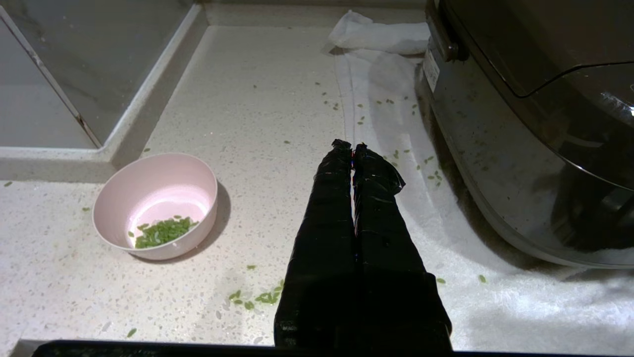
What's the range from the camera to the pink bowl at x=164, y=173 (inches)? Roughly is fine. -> I'd say 14 in.
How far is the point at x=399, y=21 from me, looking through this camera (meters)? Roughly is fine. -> Roughly 0.62 m.
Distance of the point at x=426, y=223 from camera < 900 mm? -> Yes
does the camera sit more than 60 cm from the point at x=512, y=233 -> No
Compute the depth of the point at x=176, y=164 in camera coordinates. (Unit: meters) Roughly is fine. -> That's 0.36 m.
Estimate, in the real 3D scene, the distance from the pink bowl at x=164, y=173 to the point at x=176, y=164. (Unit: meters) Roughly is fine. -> I'd say 0.02 m.
